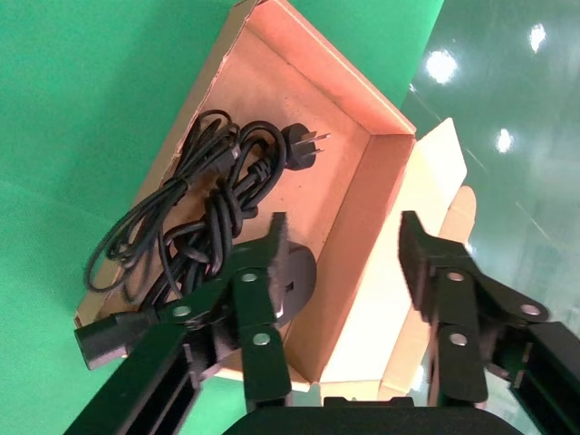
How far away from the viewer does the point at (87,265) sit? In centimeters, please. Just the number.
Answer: 24.1
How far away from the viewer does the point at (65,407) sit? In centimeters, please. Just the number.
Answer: 25.1
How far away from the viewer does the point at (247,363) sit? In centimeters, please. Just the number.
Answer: 8.8
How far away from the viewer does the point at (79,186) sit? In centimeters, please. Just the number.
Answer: 23.8
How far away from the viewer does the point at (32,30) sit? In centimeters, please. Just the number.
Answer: 21.6
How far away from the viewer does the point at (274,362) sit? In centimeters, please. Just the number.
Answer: 8.7
